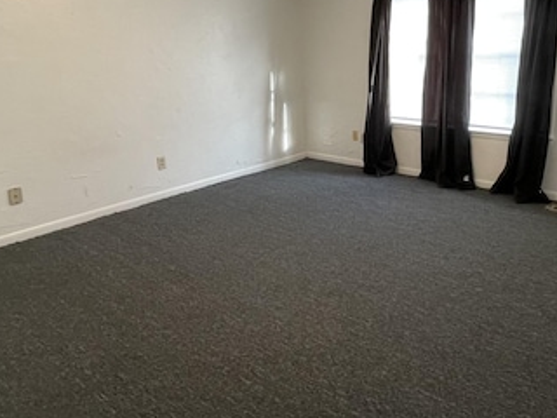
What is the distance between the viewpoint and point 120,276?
2883mm

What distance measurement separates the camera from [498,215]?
332 centimetres

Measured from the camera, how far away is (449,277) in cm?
252

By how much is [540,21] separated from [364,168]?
2.11 metres

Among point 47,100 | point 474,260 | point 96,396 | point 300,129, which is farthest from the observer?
point 300,129

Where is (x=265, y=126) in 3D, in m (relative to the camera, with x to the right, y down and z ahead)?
(-0.10, -0.88, 4.88)

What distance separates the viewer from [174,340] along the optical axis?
2263 millimetres

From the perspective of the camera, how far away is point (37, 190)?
354cm

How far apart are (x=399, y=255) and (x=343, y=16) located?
2828mm

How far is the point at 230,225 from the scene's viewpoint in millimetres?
3487

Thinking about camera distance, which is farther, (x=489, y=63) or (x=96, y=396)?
(x=489, y=63)

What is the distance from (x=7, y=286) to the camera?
114 inches

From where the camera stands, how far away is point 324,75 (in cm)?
491

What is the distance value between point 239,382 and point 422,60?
3355 mm

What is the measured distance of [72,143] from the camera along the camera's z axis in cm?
362

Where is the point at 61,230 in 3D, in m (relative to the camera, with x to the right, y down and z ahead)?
(-1.43, 0.11, 3.63)

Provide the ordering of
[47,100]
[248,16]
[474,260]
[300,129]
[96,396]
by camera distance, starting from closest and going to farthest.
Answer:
[96,396] < [474,260] < [47,100] < [248,16] < [300,129]

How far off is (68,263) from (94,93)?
1285mm

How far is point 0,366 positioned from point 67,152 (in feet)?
5.79

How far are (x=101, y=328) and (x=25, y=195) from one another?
152 cm

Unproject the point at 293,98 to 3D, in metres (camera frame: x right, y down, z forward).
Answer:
(0.19, -1.23, 5.06)

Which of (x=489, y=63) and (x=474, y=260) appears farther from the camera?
(x=489, y=63)
